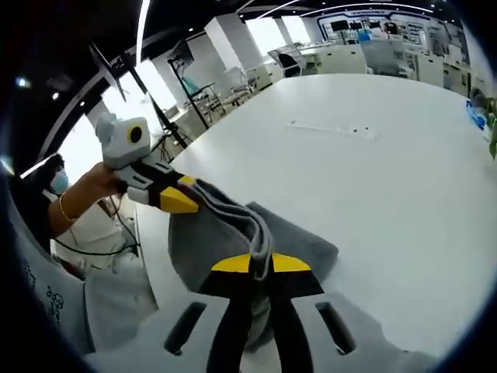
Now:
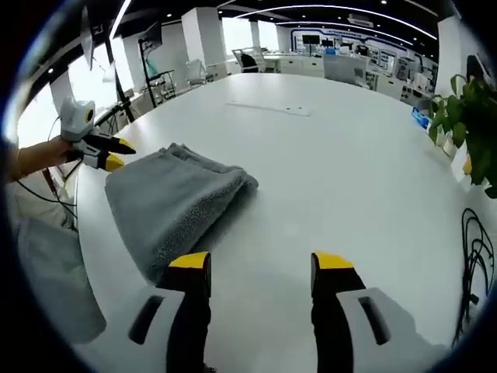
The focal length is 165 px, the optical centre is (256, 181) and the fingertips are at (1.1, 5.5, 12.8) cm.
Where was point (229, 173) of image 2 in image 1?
[317, 246]
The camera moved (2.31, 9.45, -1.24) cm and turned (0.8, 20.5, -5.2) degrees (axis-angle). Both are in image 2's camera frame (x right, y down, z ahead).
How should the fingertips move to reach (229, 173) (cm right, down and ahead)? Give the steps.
In image 1: (317, 246)
Lens distortion: too large to triangulate
Depth ≈ 18.5 cm
Right of the camera = (x − centre x) × depth ÷ focal length = (229 − 256) × 18.5 ÷ 165 = -3.0 cm
Down from the camera = (y − centre y) × depth ÷ focal length = (173 − 181) × 18.5 ÷ 165 = -0.9 cm
From the fingertips = (right, down, depth) − fingertips = (-3.0, -0.9, 18.5) − (1.1, 5.5, 12.8) = (-4.1, -6.4, 5.7) cm
Between the fingers? no
